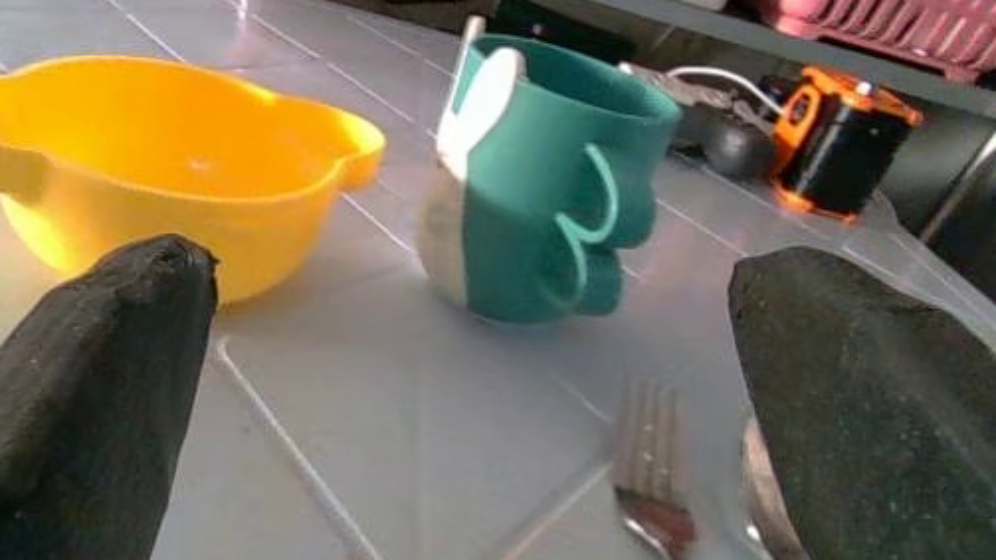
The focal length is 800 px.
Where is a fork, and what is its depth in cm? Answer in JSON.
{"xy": [656, 499], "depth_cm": 23.6}
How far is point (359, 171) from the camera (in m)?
0.269
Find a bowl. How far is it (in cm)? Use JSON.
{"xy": [155, 165], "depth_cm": 30.1}
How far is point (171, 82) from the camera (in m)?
0.298
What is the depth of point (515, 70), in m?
0.259
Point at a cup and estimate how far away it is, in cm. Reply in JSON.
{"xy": [539, 185], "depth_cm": 26.6}
